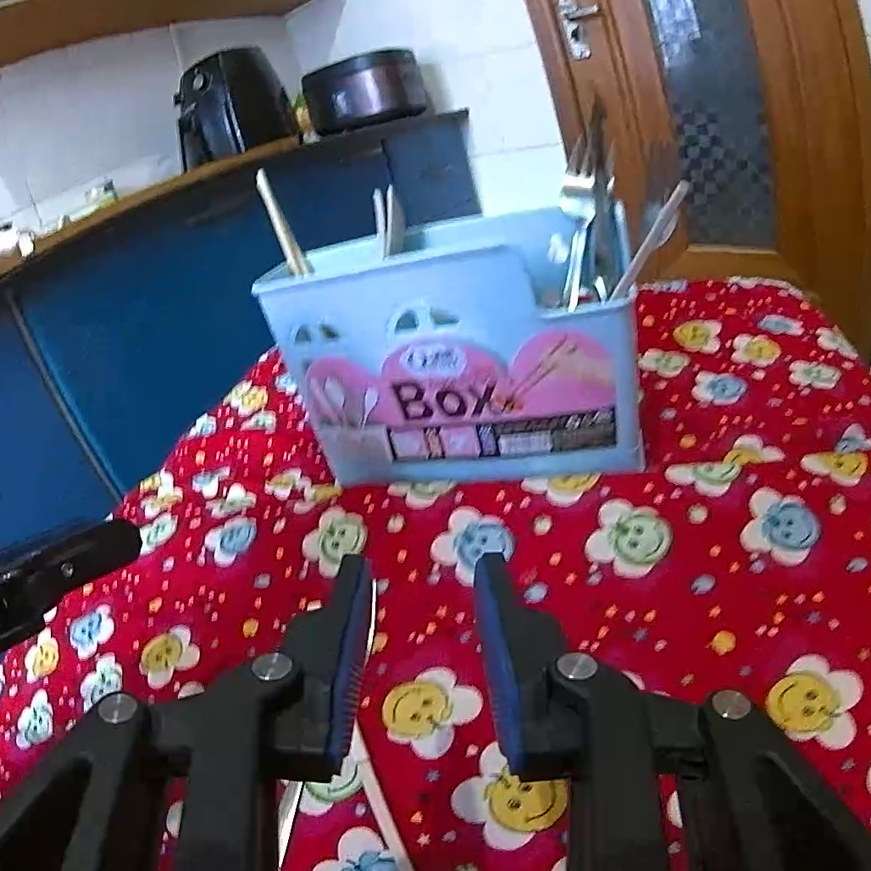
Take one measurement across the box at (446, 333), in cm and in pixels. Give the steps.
True size ≈ 14.4 cm
Edge pixels: (438, 223), (457, 480)
Apparent size = √((457 - 438)² + (480 - 223)²) = 258 px
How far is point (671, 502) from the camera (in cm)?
22.3
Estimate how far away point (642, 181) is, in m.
1.156
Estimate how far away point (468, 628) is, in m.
0.212
